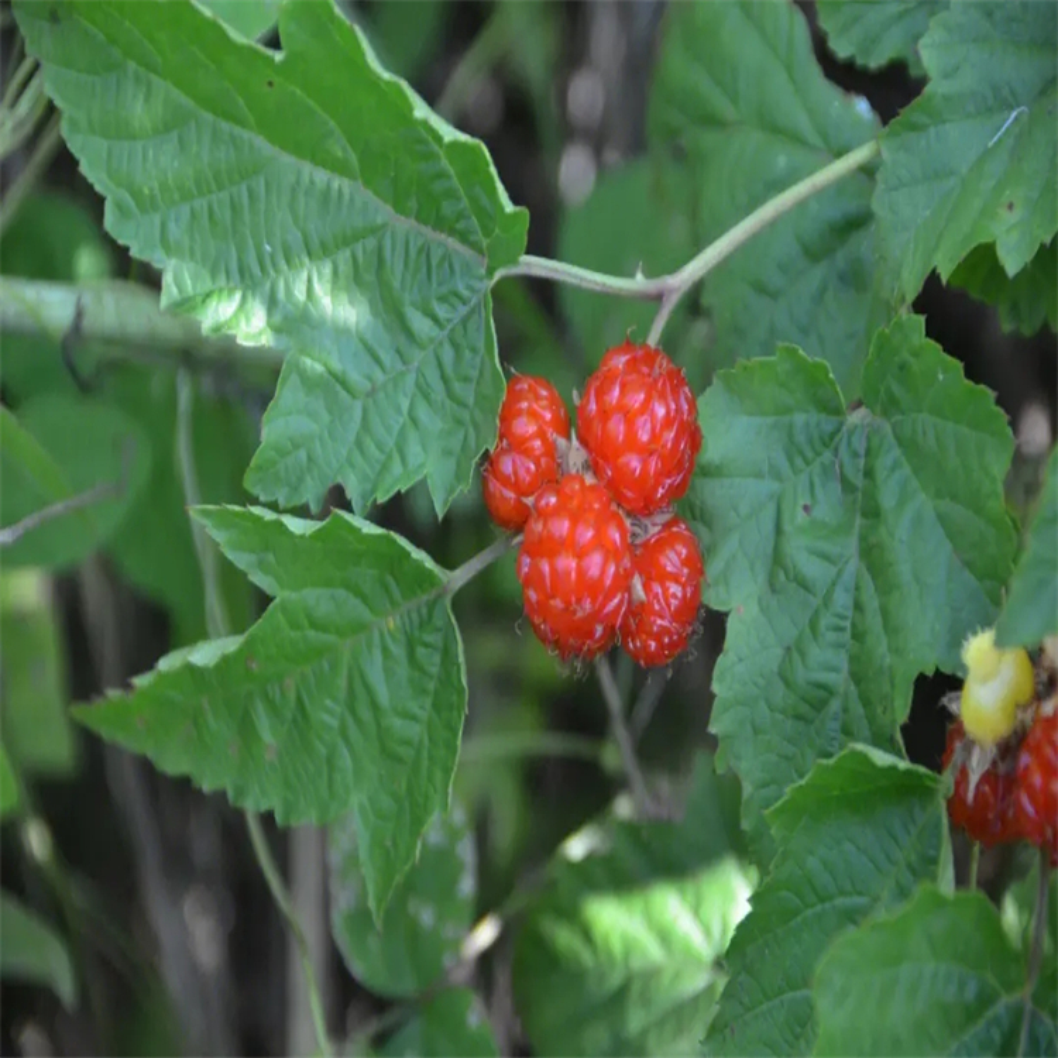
Who is nearer to the camera, the red raspberry @ (574, 567) or the point at (835, 322)? Format: JSON
=> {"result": "red raspberry @ (574, 567)"}
Quick one: depth of the green foliage @ (842, 545) (centimeters)? Format: JSON
=> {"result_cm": 16.5}
Depth to the unripe yellow berry @ (993, 687), please. Measure in centimeters. Format: JSON
=> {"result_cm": 15.0}
Please report the distance between the lens and the cluster of red berries @ (601, 508). Measure in centimeters. Format: JSON
=> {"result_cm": 15.6}
Which sits closer to the camera, the point at (653, 903) or the thorny stem @ (704, 258), in this frame? Format: JSON
=> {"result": "thorny stem @ (704, 258)"}
What's the distance from my viewpoint to the point at (371, 165) (centimeters)? Format: JSON
=> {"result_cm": 16.2}
From where this photo was taken, how far away is the point at (371, 96) (centimeters)? Format: JSON
=> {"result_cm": 15.6}
